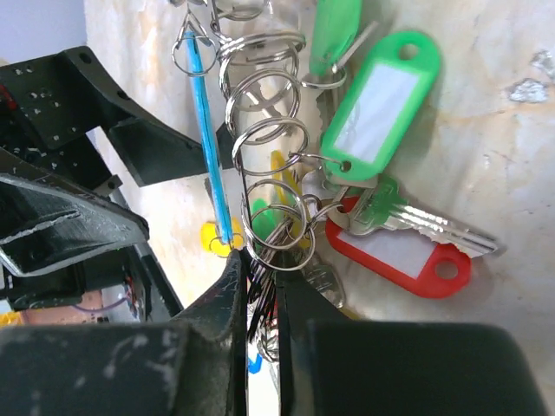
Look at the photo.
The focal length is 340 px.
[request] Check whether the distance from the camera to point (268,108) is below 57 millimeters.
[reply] No
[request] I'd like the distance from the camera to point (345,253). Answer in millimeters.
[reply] 132 millimeters
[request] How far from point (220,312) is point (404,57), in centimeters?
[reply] 9.0 centimeters
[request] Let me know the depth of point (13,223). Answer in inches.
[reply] 6.8 inches
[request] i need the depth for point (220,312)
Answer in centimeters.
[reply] 8.0 centimeters
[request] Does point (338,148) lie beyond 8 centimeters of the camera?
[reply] Yes
